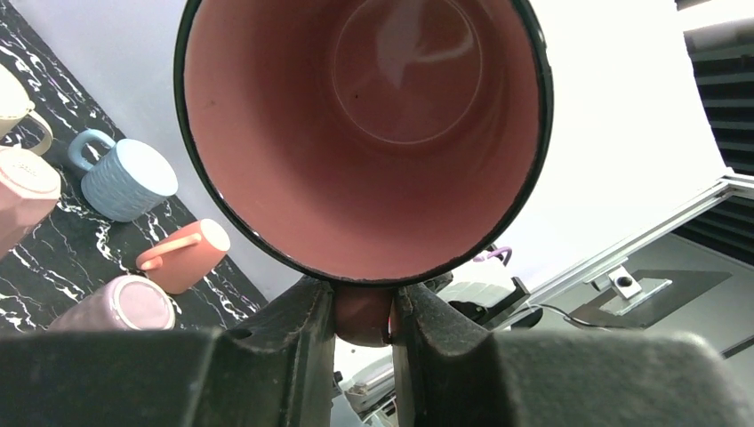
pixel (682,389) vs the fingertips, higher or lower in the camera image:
Lower.
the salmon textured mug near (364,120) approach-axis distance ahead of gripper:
4 centimetres.
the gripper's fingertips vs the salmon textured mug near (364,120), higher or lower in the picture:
Lower.
